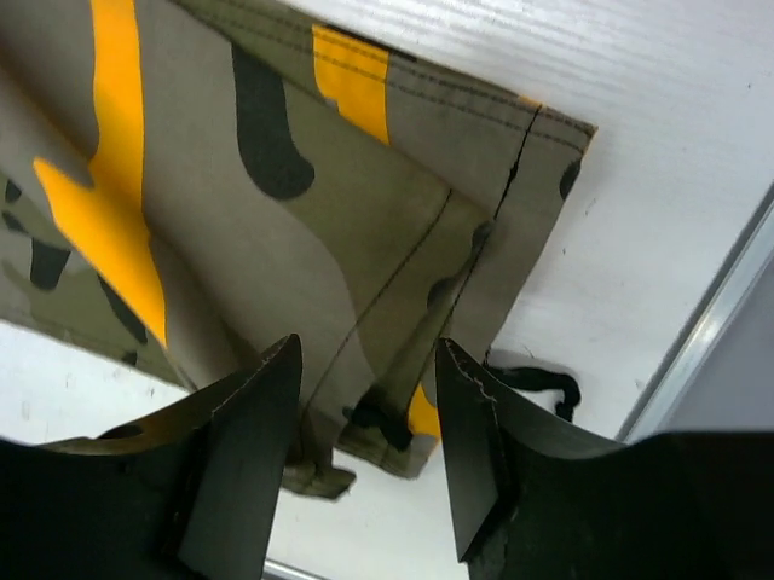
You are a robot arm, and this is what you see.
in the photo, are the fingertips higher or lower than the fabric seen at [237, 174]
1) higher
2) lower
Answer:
2
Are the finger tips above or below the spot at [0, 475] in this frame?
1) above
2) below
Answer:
1
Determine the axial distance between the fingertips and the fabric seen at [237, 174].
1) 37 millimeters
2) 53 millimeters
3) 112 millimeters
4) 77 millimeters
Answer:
4
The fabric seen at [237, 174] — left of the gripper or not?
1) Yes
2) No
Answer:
1
